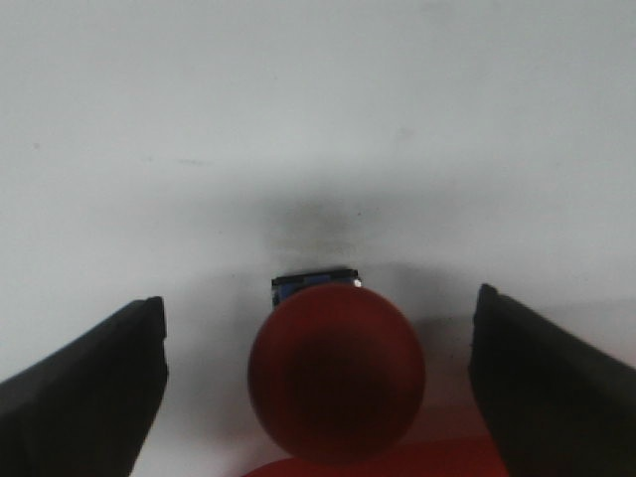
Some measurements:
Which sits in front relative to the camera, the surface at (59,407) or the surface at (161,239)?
surface at (59,407)

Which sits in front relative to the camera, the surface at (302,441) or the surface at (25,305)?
surface at (302,441)

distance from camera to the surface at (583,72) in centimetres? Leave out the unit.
20.1

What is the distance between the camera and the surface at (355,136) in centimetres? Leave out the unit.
19.1

